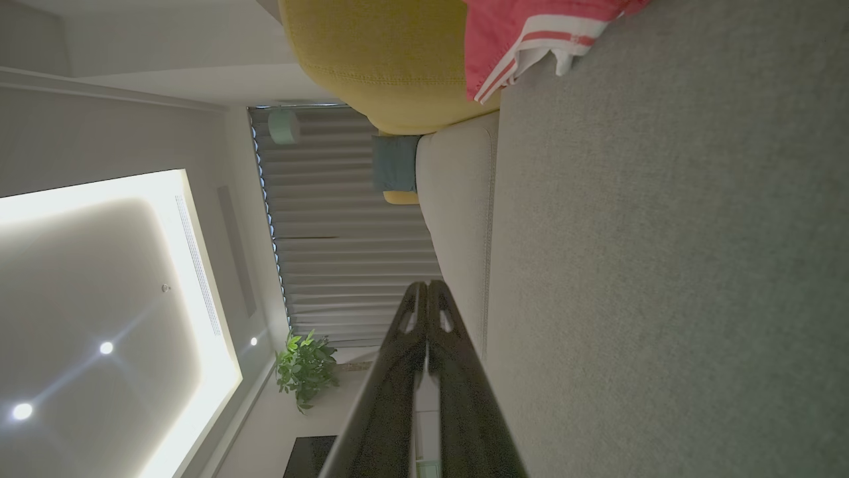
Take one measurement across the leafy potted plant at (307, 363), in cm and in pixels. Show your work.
Physical span ≈ 66.3 cm
Edges: (280, 387), (329, 346)
Apparent span = √((329 − 280)² + (387 − 346)²) = 64 px
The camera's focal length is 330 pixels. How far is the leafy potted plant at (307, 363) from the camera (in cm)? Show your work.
Depth = focal length × physical span ÷ apparent span = 330 × 66.3 ÷ 64 = 341.9 cm
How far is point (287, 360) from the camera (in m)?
3.606
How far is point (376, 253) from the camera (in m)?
4.047
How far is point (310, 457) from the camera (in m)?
2.864
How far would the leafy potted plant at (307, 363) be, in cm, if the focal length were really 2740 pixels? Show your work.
Depth = focal length × physical span ÷ apparent span = 2740 × 66.3 ÷ 64 = 2838.5 cm
